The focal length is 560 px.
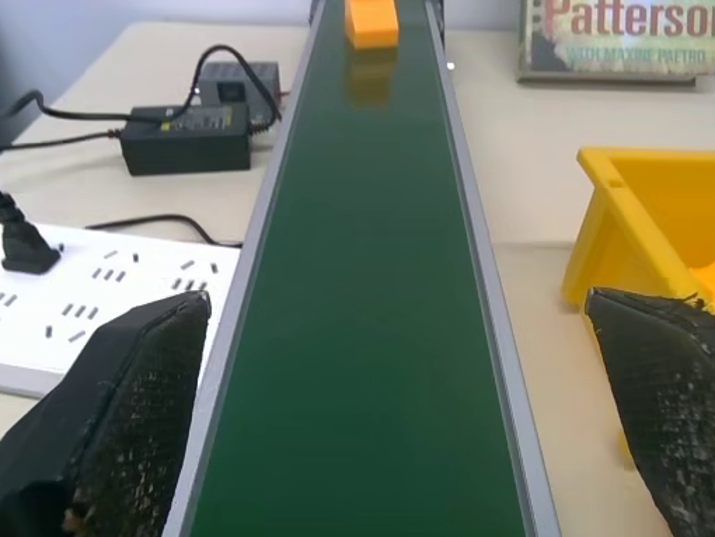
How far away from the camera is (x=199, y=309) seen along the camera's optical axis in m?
0.10

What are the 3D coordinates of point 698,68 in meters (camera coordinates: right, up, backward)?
(0.304, 0.179, -0.485)

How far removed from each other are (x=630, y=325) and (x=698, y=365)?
0.057 feet

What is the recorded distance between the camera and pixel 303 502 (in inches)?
5.40

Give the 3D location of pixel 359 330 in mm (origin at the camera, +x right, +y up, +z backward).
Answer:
(1, -20, -181)

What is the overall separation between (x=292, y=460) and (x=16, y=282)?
197 millimetres

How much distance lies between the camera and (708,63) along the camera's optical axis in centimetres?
48.4

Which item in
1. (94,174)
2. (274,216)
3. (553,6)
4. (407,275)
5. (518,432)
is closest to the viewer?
(518,432)

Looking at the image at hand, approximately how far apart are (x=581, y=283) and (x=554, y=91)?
0.30 meters

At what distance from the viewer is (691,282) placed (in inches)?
7.15

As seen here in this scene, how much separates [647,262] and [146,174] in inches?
12.93

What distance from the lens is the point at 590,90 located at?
1.659ft

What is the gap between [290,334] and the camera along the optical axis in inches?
7.06

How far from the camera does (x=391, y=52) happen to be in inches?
14.94

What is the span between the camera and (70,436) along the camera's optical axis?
0.06m

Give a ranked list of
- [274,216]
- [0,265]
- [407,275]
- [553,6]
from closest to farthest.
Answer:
[407,275]
[274,216]
[0,265]
[553,6]

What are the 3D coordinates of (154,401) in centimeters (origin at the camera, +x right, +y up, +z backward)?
(-2.7, -1.8, -7.5)

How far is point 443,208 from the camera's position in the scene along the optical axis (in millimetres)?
233

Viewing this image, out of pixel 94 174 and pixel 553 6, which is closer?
pixel 94 174

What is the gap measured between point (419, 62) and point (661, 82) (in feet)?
0.97

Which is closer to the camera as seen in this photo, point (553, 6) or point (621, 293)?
point (621, 293)

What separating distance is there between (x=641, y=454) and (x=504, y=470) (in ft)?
0.21

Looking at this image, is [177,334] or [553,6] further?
[553,6]
